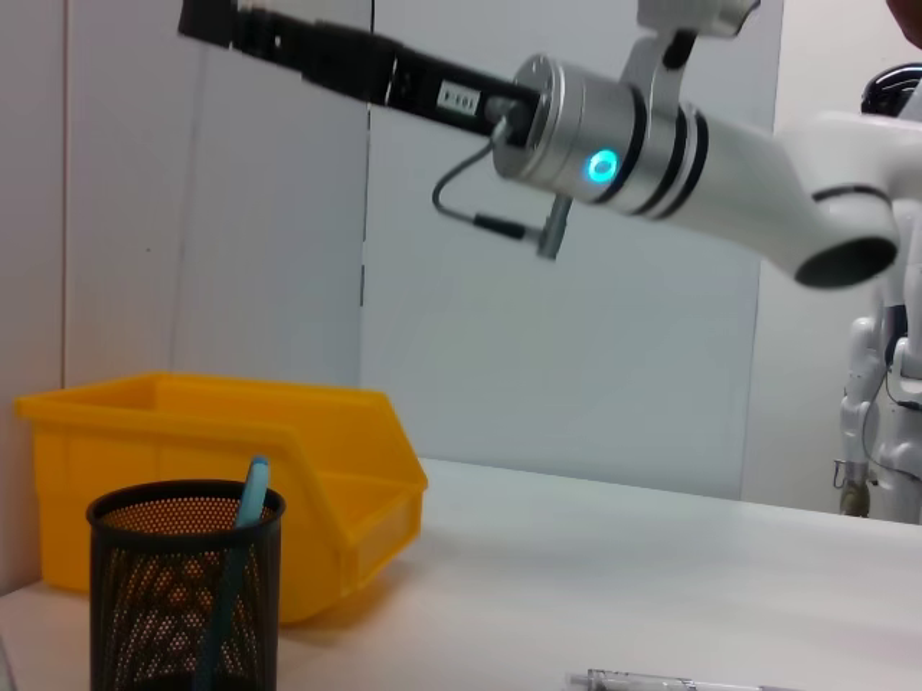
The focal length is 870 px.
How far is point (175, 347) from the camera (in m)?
0.668
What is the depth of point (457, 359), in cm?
92.2
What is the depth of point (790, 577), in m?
0.630
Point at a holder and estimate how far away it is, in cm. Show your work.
Pixel: (183, 592)
Edge pixels: (91, 585), (278, 585)
Span in the image = 278 - 91 = 187 px
True span: about 7.4 cm
Depth = focal length * true span / span in the image = 870 * 7.4 / 187 = 34.4 cm
